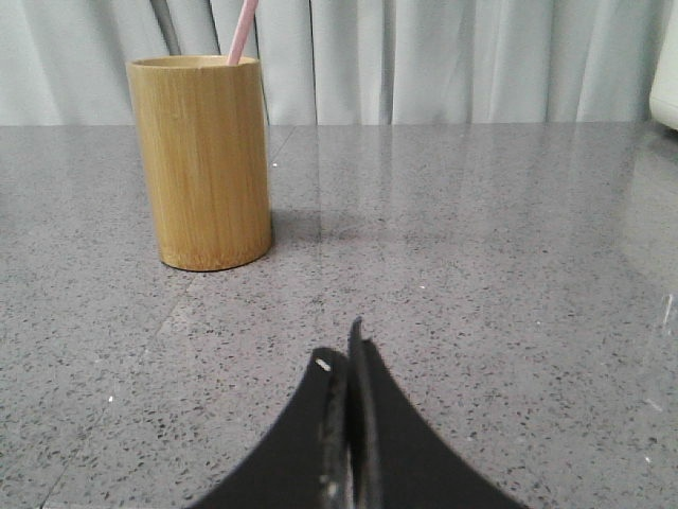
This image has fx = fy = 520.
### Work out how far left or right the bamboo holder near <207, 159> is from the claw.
left 8.4 centimetres

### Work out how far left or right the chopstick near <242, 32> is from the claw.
left 5.9 centimetres

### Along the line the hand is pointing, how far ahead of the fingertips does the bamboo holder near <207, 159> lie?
21.9 centimetres

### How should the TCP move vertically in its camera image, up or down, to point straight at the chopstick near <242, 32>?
up

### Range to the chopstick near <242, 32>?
30.6 centimetres

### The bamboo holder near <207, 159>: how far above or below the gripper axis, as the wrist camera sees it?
up 0.6 centimetres

